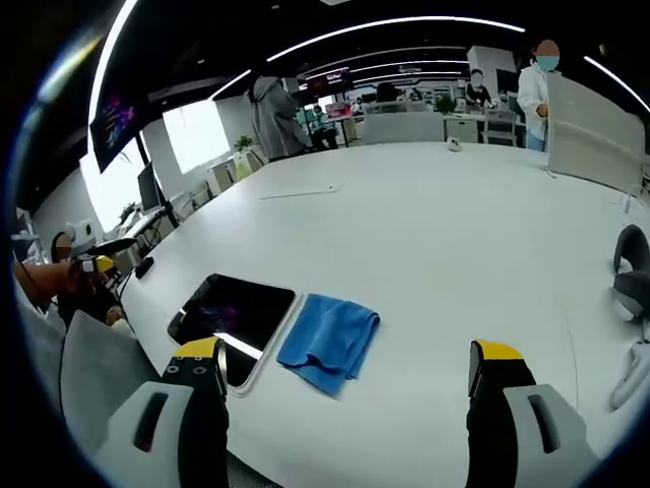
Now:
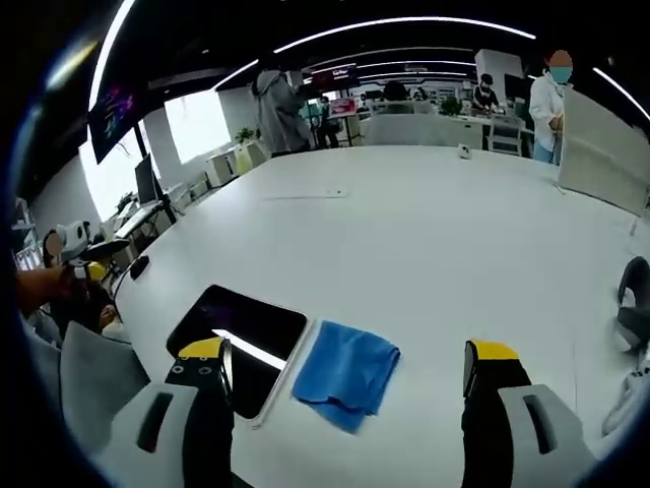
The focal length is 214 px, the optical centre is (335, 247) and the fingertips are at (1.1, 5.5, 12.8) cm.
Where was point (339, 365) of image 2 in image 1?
[321, 331]
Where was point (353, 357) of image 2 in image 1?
[335, 323]
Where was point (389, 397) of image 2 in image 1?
[369, 361]
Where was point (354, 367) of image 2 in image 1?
[336, 332]
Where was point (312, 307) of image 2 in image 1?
[301, 284]
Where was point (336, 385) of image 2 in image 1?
[317, 348]
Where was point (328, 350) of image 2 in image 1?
[312, 318]
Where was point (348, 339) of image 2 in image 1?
[330, 307]
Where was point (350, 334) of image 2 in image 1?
[332, 304]
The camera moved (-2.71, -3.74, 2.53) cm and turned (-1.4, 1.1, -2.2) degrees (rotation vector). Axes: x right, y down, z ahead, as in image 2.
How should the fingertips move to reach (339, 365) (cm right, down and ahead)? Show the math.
In image 1: (321, 331)
Lens distortion: too large to triangulate
Depth by eye ≈ 19.7 cm
Right of the camera ≈ 0.4 cm
Down from the camera ≈ 12.2 cm
From the fingertips = (right, down, depth) - fingertips = (0.4, 12.2, 19.7) - (1.1, 5.5, 12.8) = (-0.7, 6.7, 6.9) cm
Between the fingers? no
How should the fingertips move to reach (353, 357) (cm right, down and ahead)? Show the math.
In image 1: (335, 323)
Lens distortion: too large to triangulate
Depth by eye ≈ 20.3 cm
Right of the camera ≈ 1.9 cm
Down from the camera ≈ 11.5 cm
From the fingertips = (right, down, depth) - fingertips = (1.9, 11.5, 20.3) - (1.1, 5.5, 12.8) = (0.8, 6.0, 7.5) cm
Between the fingers? no
